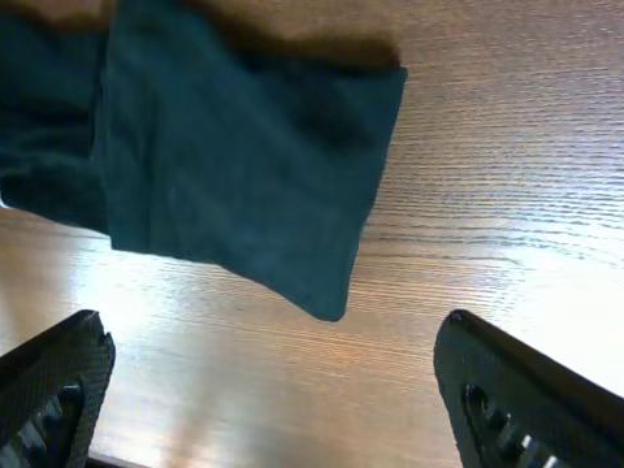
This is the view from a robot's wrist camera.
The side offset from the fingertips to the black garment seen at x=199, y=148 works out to 4.2cm left.
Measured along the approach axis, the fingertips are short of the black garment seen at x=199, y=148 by 16.4cm.
